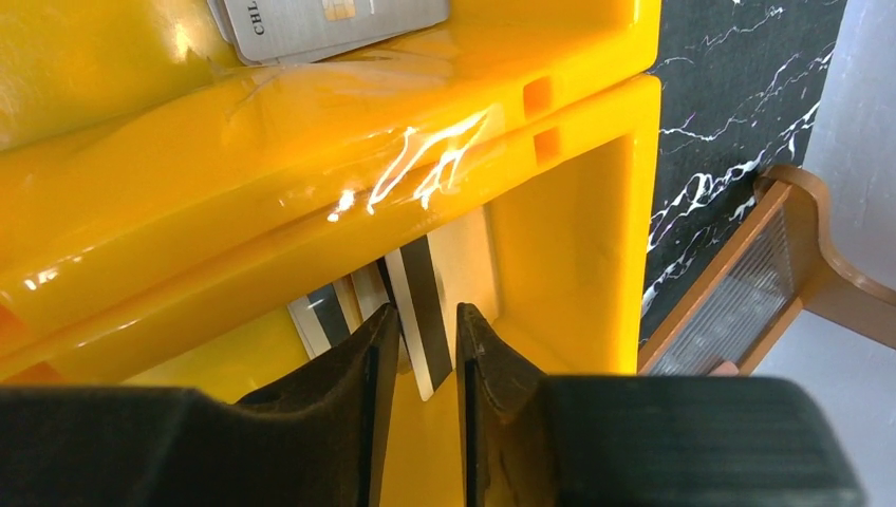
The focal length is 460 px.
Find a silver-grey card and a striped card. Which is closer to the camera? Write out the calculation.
Silver-grey card: at (328, 21), depth ≈ 11.9 cm
Striped card: at (417, 285), depth ≈ 15.9 cm
Compare the depths: 11.9 < 15.9
Closer to the camera: silver-grey card
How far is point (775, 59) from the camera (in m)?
0.262
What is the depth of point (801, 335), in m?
0.447
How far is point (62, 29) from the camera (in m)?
0.101
